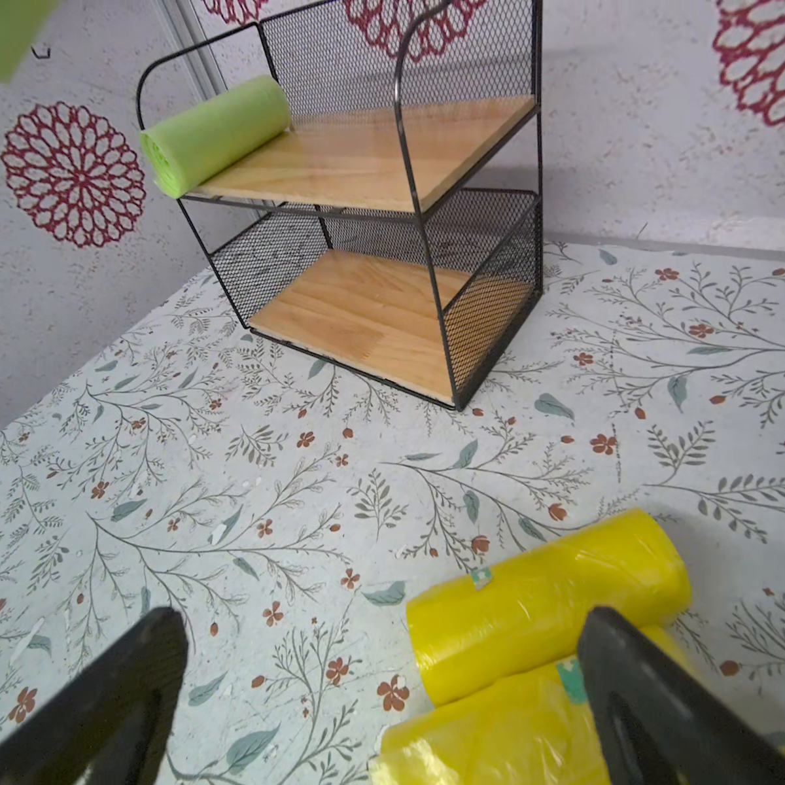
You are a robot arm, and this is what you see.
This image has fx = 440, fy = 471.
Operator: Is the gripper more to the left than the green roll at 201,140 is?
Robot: no
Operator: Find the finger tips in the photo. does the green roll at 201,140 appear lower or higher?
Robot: The green roll at 201,140 is higher in the photo.
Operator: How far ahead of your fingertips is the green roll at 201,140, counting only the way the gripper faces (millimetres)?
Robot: Around 368 mm forward.
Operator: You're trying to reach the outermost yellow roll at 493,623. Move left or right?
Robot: Should be right.
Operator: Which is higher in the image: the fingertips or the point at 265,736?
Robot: In the image, the fingertips appear higher than the point at 265,736.
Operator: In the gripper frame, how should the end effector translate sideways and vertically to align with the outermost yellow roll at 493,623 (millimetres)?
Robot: It's 53 mm right and 103 mm down.
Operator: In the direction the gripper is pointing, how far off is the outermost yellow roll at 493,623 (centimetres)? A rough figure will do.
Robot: Estimated 8 cm.
